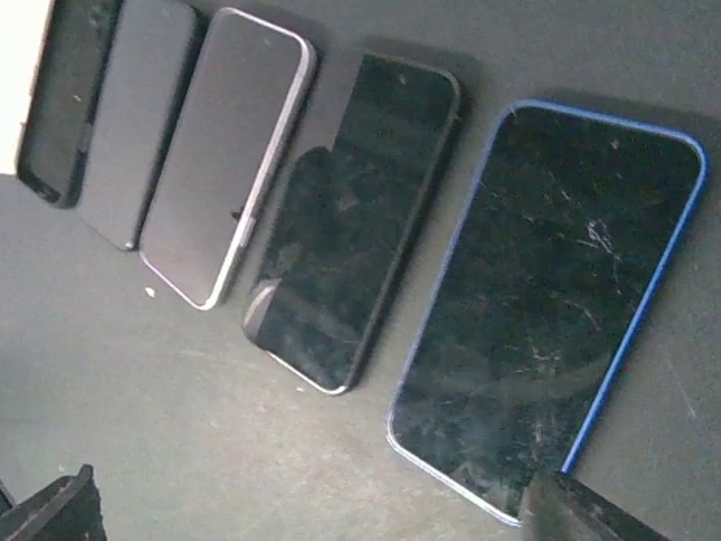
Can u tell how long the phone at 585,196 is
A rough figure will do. 15 centimetres
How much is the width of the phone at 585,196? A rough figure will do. 7 centimetres
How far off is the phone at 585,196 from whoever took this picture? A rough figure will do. 21 centimetres
